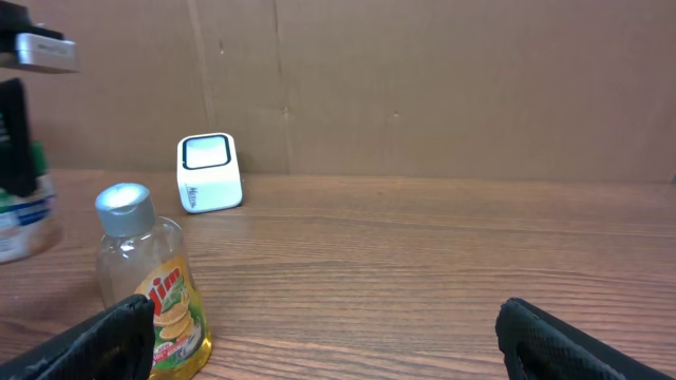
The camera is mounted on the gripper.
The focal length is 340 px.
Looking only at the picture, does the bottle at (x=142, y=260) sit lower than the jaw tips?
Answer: No.
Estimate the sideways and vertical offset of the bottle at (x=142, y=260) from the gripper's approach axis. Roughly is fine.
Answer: Left 13 cm, down 7 cm.
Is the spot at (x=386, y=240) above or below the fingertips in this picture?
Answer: Above.
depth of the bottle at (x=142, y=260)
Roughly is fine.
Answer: 23 cm.
